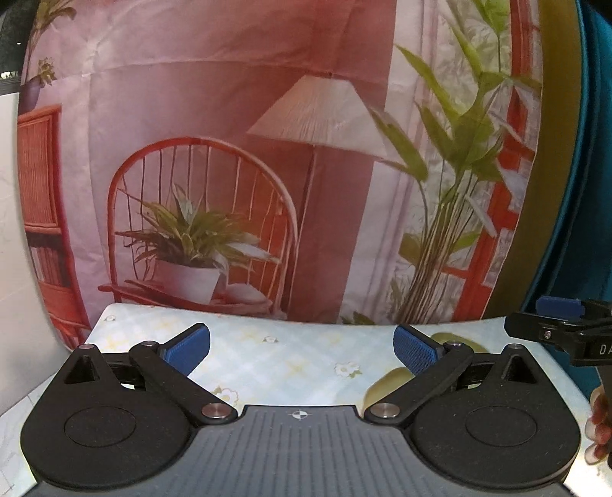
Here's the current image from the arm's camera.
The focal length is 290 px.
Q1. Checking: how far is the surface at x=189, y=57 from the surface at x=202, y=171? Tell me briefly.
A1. approx 0.201 m

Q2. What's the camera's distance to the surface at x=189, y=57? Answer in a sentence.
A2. I'd say 0.349 m.

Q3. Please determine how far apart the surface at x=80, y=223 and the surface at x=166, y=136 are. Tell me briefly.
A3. Approximately 0.268 m.

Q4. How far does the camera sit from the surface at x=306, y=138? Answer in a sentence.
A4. It's about 0.428 m away.

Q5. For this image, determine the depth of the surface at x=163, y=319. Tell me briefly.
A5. Roughly 0.459 m from the viewpoint.

